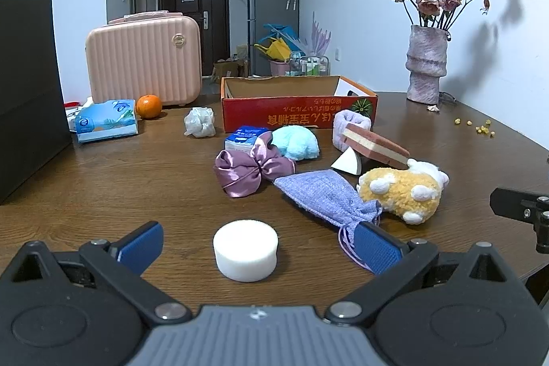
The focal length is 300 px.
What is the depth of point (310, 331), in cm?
5.2
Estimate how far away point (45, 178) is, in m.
0.423
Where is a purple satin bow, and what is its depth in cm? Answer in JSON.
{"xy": [240, 172], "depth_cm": 38.3}
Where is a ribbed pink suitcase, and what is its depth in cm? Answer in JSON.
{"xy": [146, 53], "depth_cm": 68.6}
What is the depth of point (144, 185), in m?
0.413
